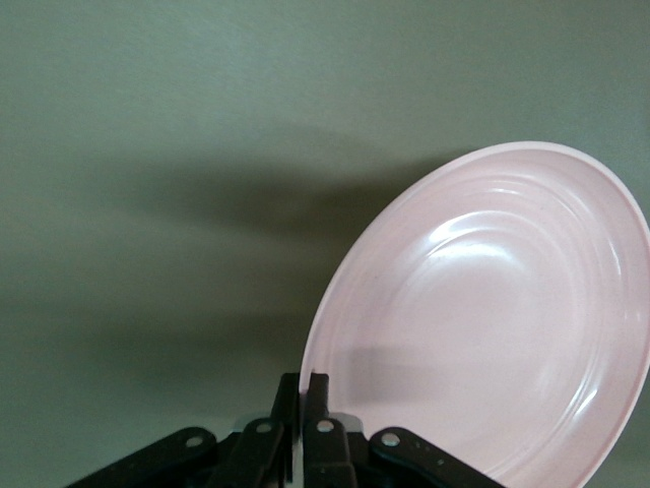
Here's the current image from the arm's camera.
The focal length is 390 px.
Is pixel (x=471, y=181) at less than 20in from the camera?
yes
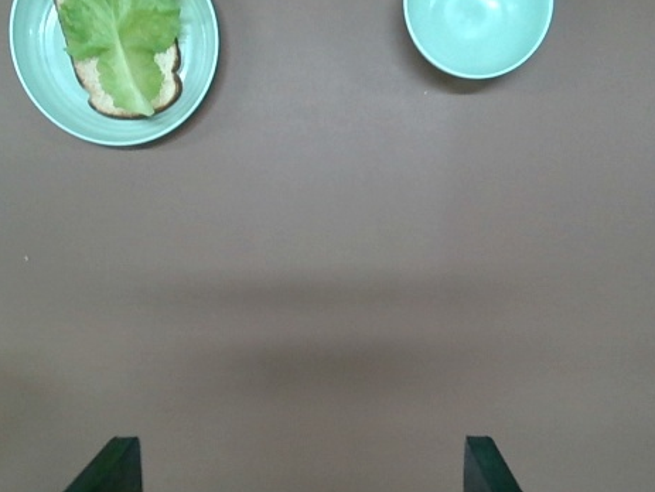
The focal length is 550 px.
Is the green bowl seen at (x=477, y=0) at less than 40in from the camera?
yes
